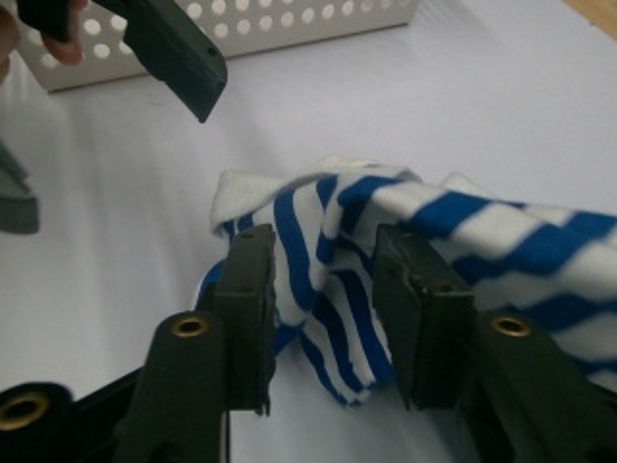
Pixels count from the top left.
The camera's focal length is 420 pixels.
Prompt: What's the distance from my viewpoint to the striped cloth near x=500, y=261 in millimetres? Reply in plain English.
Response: I'd say 89 millimetres.

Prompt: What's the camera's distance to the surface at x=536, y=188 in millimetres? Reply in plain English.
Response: 240 millimetres from the camera.

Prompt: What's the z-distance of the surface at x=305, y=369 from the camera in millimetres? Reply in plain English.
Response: That's 176 millimetres.

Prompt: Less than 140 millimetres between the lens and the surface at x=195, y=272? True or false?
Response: false

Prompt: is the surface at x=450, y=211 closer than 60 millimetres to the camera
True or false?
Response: false

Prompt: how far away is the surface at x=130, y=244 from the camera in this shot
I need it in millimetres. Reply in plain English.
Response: Close to 203 millimetres.

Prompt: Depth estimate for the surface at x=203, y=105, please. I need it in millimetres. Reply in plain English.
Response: 141 millimetres or so.

